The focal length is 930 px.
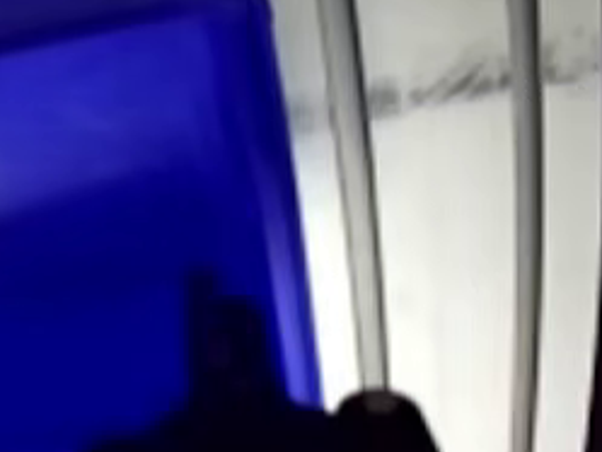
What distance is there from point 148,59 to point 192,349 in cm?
10.6

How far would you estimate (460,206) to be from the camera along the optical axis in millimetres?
260

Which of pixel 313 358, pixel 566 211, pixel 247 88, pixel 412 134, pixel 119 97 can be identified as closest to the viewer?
pixel 247 88

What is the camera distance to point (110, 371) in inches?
8.65

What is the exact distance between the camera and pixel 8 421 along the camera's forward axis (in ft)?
0.672

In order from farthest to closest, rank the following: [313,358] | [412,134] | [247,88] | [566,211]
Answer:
[566,211] → [412,134] → [313,358] → [247,88]

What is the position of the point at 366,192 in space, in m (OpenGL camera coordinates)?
(0.018, 0.009, -0.258)

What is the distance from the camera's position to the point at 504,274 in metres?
0.272

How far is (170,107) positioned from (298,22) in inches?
1.52

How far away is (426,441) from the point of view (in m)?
0.118

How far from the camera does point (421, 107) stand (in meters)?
0.244

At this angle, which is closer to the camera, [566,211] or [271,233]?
[271,233]

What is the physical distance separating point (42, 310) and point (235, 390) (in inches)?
5.28

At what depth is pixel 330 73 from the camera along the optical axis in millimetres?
240

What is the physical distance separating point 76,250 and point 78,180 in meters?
0.020

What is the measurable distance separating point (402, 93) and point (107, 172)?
0.080 m

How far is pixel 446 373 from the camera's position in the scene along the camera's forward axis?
0.935ft

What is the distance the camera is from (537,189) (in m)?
0.268

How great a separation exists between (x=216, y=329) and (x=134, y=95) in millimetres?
102

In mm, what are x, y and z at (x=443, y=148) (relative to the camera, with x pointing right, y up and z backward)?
(39, 21, -251)

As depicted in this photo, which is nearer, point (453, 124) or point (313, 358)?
point (313, 358)

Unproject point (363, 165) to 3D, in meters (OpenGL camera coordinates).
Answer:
(0.017, 0.016, -0.253)

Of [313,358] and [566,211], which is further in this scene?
[566,211]
